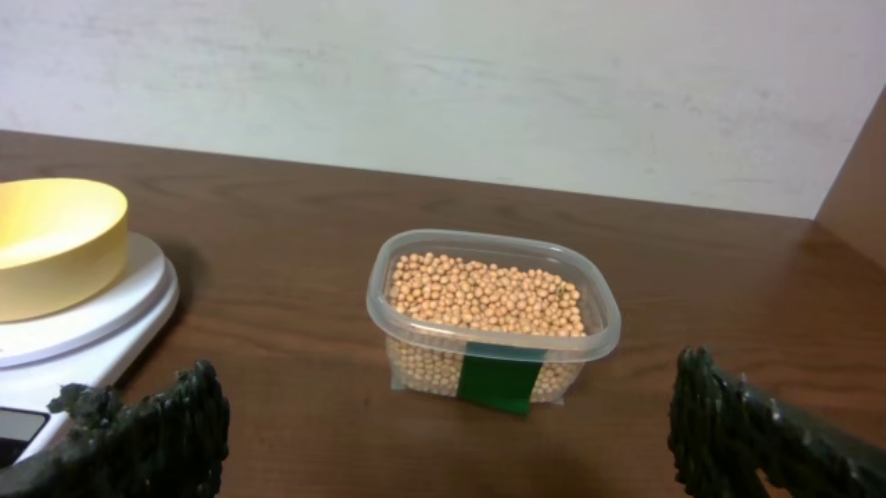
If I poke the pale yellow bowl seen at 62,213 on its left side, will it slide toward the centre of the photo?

Yes

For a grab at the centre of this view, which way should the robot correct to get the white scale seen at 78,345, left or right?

Left

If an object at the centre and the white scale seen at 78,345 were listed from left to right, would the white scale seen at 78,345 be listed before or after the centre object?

Before

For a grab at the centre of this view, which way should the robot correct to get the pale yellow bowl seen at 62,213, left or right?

Left

